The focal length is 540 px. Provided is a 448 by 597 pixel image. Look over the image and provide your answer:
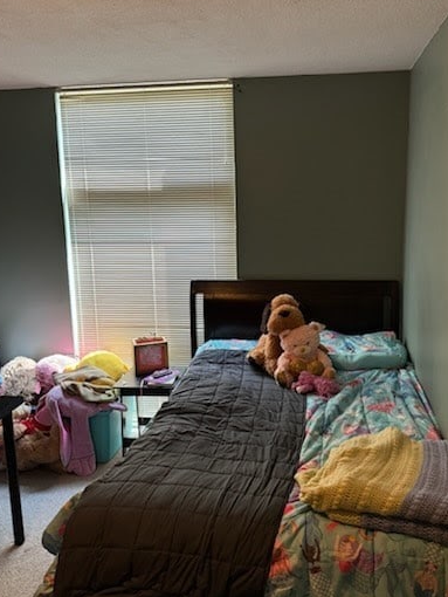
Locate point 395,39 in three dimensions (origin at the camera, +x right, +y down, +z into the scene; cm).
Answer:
(79, -120, 241)

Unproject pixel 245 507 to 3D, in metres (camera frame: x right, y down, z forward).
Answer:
(0.06, 0.61, 1.59)

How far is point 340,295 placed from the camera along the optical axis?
3279 mm

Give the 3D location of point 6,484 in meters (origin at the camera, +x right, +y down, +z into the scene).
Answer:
(-1.16, 0.98, 2.94)

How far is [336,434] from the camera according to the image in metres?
2.07

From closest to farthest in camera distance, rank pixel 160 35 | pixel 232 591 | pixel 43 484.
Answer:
pixel 232 591, pixel 160 35, pixel 43 484

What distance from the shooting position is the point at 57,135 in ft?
11.5

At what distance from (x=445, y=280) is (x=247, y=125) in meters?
1.73

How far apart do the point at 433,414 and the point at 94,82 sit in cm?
269

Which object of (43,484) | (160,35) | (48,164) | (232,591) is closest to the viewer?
(232,591)

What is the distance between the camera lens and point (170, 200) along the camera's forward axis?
11.5 ft

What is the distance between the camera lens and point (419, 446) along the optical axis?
69.6 inches

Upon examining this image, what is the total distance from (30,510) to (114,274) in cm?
156

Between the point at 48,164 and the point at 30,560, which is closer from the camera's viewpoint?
the point at 30,560

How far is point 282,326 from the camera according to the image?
284cm

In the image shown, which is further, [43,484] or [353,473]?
[43,484]

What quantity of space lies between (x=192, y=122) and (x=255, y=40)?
101cm

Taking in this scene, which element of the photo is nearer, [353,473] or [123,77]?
[353,473]

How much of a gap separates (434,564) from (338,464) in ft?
1.29

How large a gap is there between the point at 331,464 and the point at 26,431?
1968 millimetres

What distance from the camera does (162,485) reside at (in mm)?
1716

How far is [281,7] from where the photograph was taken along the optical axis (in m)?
1.99

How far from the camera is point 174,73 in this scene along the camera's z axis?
122 inches
